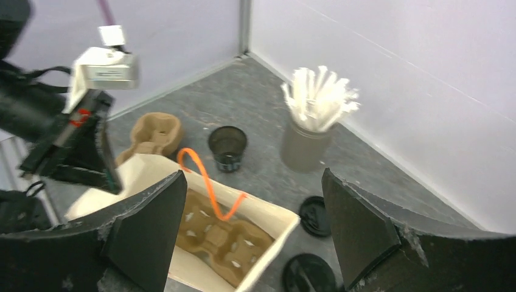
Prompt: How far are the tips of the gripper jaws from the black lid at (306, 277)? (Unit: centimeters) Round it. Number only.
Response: 34

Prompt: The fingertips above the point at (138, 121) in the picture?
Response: no

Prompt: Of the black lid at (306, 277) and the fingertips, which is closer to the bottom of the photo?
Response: the black lid at (306, 277)

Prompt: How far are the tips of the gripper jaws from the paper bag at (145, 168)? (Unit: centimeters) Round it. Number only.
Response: 25

